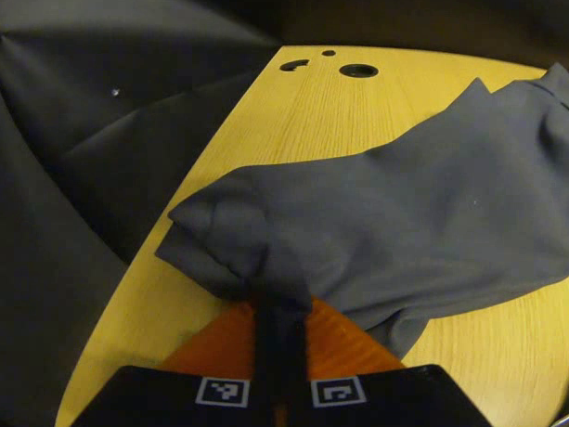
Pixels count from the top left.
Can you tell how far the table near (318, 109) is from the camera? 288mm
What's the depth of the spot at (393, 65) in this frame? 360mm
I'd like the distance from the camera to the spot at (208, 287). 154mm
